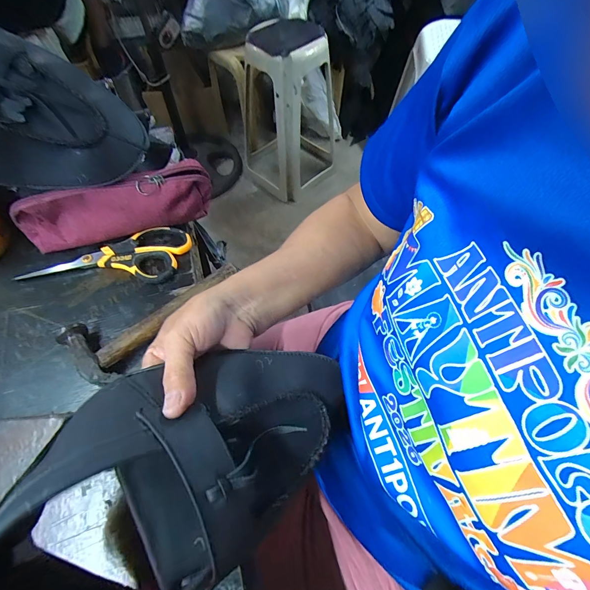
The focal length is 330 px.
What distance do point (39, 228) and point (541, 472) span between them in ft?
1.716

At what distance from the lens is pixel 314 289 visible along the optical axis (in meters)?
0.336

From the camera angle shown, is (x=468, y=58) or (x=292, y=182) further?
(x=292, y=182)

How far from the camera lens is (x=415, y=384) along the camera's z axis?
0.214m

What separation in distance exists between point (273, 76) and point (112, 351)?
3.358ft

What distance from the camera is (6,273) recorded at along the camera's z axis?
15.78 inches

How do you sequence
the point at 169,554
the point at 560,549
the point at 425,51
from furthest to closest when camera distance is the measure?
the point at 425,51
the point at 169,554
the point at 560,549

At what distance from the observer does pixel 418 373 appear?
0.681 ft

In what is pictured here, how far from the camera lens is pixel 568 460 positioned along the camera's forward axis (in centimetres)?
14.0

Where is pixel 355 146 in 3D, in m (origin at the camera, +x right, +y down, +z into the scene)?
(0.303, -0.736, 1.615)

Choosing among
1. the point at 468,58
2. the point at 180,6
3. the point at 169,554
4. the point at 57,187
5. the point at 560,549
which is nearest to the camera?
the point at 560,549

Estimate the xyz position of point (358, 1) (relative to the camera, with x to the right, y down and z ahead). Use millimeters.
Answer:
(228, -1043, 1157)

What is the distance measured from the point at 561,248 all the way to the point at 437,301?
0.069 m

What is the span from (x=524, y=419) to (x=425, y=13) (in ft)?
6.049

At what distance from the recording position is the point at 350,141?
160.3 centimetres

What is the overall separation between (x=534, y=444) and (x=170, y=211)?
1.341 feet

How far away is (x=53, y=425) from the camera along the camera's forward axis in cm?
29.4

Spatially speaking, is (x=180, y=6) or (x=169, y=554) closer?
(x=169, y=554)

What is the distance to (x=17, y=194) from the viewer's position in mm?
405

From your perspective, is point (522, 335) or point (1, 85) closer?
point (522, 335)

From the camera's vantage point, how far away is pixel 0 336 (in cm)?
35.9

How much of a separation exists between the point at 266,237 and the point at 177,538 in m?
1.355

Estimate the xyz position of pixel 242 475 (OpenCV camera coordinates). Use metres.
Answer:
(-0.034, 0.115, 0.208)
